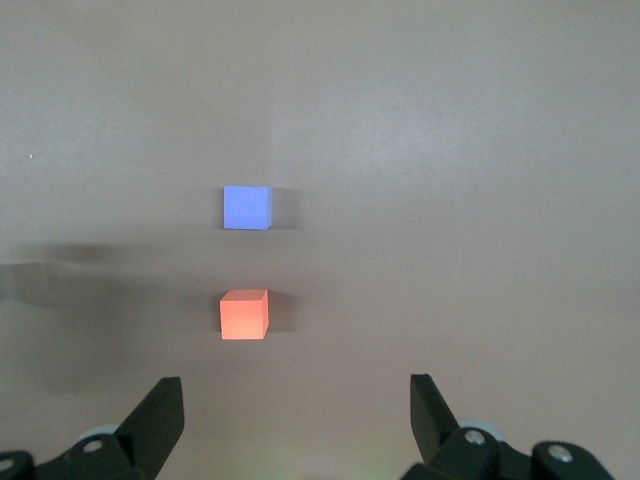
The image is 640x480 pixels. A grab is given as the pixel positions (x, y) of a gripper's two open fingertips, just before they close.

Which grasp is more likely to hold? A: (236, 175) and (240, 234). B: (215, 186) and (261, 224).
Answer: A

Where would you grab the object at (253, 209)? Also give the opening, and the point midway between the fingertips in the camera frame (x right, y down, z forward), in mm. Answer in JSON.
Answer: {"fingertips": [[247, 181], [249, 231]], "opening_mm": 75, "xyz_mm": [-109, -51, 572]}

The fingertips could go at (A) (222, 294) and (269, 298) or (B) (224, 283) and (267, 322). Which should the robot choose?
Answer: A

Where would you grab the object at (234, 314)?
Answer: [[218, 310], [274, 317]]

